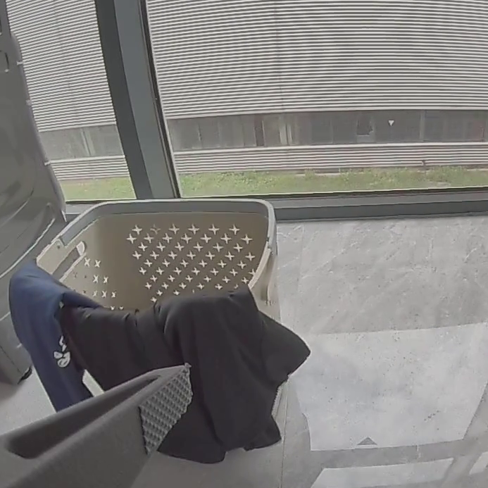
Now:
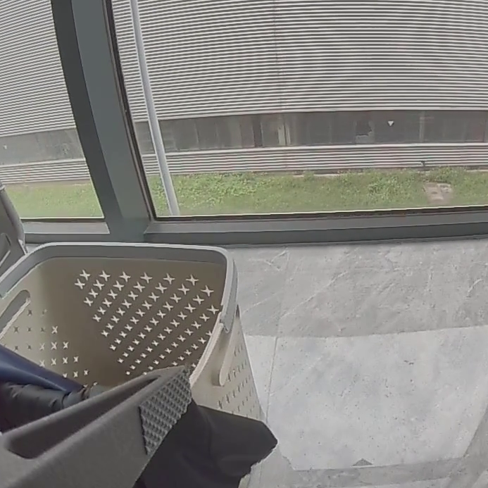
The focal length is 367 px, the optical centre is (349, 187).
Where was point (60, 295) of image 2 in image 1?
[113, 249]
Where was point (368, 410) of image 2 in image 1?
[379, 352]
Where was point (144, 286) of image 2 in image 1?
[191, 237]
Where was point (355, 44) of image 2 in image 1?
[363, 40]
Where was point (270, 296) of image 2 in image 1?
[289, 262]
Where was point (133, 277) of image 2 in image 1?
[181, 229]
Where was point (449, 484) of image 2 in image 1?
[452, 411]
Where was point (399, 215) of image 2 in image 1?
[403, 194]
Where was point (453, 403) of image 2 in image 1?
[453, 347]
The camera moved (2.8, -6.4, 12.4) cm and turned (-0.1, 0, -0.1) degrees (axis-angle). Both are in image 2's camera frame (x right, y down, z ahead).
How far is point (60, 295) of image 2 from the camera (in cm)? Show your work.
Same point in image 1: (113, 249)
Lens distortion: too large to triangulate
Depth by eye: about 51.1 cm
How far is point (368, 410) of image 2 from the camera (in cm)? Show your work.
Same point in image 1: (379, 352)
Lens distortion: too large to triangulate
Depth by eye: about 62.3 cm
